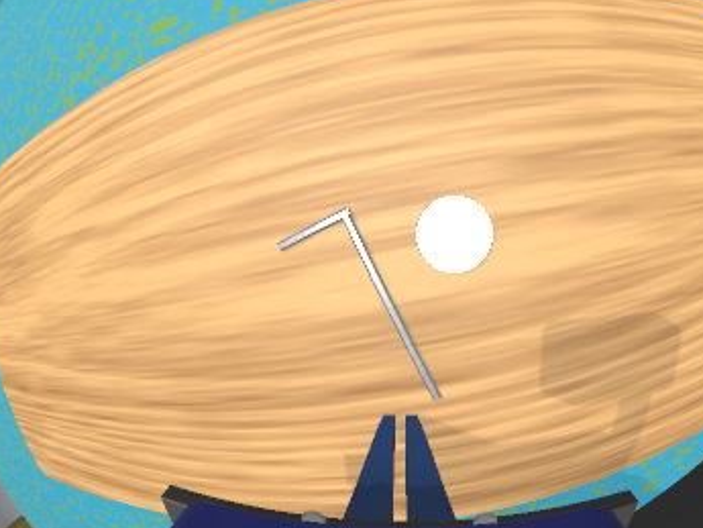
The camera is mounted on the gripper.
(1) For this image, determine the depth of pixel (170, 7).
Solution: 116 millimeters
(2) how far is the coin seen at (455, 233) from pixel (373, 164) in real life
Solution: 34 millimeters
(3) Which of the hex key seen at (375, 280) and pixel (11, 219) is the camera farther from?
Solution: Pixel (11, 219)
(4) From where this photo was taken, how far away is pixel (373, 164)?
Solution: 110 millimeters
